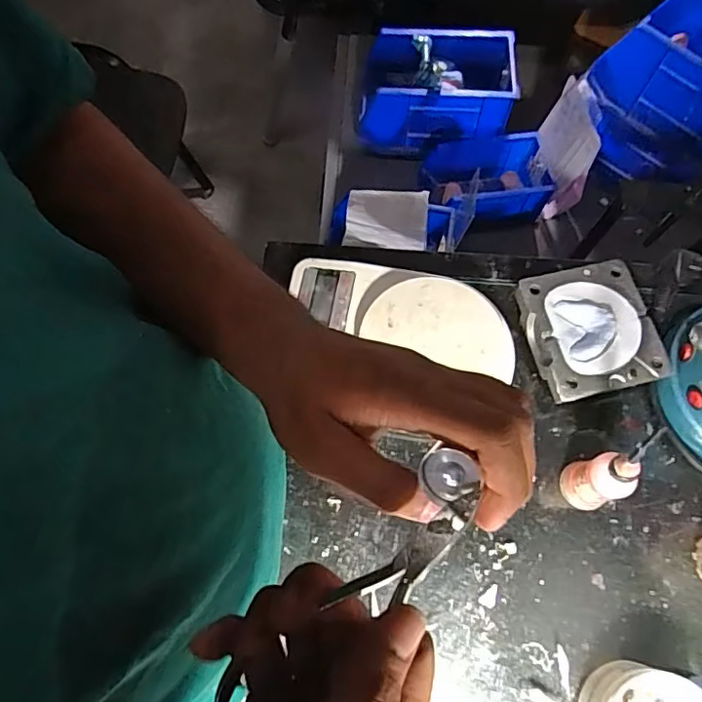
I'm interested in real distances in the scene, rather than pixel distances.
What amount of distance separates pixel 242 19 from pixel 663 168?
4.253 feet

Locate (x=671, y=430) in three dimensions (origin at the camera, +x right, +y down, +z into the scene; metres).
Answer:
(0.313, 0.078, 0.539)

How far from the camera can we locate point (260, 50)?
157.8 cm

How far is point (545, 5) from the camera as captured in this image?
0.84 metres

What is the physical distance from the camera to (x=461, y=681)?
0.47 metres

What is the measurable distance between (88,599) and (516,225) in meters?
0.78

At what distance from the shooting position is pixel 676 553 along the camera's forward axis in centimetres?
50.9

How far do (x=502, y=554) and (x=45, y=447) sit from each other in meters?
0.43

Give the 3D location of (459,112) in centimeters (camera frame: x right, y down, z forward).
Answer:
(15.6, -34.1, 79.1)

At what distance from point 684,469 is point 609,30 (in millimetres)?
679

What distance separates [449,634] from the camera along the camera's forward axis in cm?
47.9

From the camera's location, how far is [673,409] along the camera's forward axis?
1.748ft

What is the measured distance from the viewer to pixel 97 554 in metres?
0.20

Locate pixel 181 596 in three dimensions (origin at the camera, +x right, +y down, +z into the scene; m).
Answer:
(-0.071, 0.103, 0.233)

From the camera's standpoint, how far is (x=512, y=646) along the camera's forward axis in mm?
477

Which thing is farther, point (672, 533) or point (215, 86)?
point (215, 86)

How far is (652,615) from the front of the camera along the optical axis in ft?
1.60

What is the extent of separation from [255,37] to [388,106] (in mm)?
1001

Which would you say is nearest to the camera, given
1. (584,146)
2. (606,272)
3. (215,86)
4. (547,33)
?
(606,272)

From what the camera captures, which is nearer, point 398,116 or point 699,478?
point 699,478

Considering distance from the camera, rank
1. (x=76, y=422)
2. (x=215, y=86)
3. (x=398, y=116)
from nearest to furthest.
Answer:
(x=76, y=422), (x=398, y=116), (x=215, y=86)

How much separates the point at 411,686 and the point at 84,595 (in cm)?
12.0

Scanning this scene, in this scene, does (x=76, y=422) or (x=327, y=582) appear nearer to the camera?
(x=76, y=422)
